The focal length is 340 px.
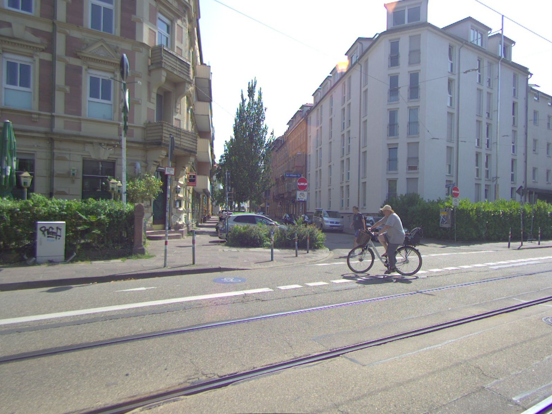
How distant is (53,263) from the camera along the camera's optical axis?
855cm

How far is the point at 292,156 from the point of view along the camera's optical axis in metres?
59.7

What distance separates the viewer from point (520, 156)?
3466 centimetres

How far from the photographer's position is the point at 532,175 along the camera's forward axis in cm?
3634

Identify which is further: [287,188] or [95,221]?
[287,188]

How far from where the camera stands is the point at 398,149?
27.0m

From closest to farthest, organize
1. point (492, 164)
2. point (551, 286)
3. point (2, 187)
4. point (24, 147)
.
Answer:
point (551, 286) → point (2, 187) → point (24, 147) → point (492, 164)

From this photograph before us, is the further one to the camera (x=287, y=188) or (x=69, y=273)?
(x=287, y=188)

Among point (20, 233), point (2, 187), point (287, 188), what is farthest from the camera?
point (287, 188)

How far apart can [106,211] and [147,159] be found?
6549 mm

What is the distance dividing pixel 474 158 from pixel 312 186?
68.0 ft

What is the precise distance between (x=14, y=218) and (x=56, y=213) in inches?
35.5

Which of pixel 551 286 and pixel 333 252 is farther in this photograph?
pixel 333 252

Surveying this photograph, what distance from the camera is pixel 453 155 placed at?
2859 cm

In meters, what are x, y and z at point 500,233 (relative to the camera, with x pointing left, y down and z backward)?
(-13.87, 1.59, -21.12)

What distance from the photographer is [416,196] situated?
2648cm

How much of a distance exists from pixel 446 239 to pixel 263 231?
11.2 metres

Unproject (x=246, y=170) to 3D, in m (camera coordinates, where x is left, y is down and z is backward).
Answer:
(2.31, -2.73, -26.79)

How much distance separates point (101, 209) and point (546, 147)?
45439mm

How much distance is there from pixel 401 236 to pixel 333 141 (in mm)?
31795

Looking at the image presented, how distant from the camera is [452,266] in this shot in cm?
969

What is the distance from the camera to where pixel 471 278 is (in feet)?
26.3

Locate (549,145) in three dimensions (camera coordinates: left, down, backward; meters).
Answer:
(-30.63, -6.67, -38.26)
